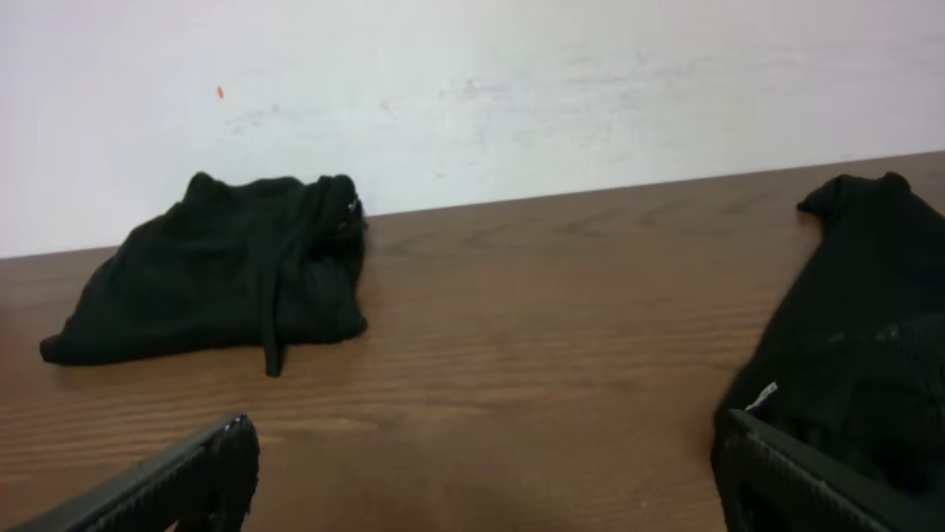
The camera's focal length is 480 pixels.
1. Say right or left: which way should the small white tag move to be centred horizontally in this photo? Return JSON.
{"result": "left"}
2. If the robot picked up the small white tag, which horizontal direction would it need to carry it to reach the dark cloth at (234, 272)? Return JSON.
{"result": "left"}
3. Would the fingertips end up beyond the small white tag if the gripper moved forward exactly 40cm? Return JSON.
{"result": true}
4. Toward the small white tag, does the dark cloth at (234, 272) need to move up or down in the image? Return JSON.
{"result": "down"}
